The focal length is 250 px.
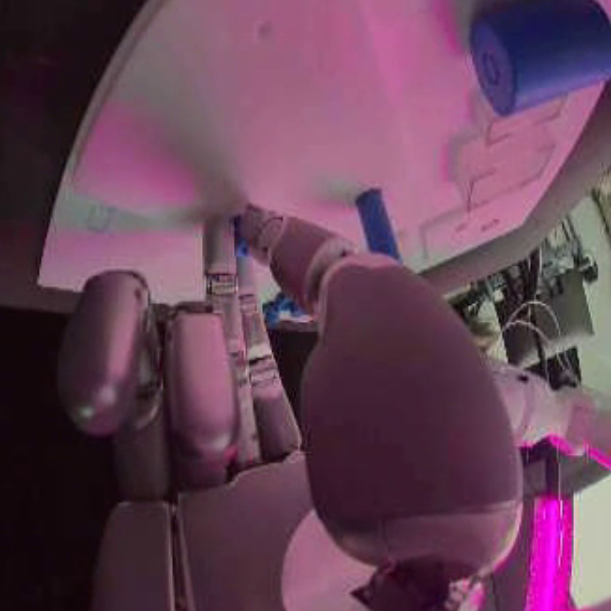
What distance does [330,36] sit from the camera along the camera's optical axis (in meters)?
0.067

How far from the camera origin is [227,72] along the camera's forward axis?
6.9 cm

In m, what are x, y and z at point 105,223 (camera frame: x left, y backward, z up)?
(0.107, -0.107, 0.035)

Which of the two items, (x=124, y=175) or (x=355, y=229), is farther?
(x=355, y=229)

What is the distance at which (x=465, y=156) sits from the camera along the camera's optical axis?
134 mm

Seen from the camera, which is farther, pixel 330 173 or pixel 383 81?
pixel 330 173

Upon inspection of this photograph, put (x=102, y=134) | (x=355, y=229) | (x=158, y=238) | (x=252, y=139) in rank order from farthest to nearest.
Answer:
(x=355, y=229)
(x=158, y=238)
(x=252, y=139)
(x=102, y=134)

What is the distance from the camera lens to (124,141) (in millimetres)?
75

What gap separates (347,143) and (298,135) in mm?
26

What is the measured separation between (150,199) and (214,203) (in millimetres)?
33

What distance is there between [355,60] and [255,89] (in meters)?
0.038

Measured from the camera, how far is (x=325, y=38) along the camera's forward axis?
0.067 metres

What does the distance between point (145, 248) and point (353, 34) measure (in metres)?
0.144

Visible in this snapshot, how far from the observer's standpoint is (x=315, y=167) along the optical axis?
12.4cm

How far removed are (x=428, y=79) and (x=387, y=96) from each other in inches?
0.80

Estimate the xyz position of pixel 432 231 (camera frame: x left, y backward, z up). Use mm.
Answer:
(-129, -232, 61)

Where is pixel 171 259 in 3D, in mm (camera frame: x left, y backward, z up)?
(93, -159, 26)

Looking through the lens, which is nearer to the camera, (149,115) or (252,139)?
(149,115)

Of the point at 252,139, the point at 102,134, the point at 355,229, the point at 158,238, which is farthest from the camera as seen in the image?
the point at 355,229

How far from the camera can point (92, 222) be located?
10.1 centimetres

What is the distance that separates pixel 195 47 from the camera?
58 millimetres

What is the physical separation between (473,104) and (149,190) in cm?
16.7

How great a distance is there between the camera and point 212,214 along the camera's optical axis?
0.132m
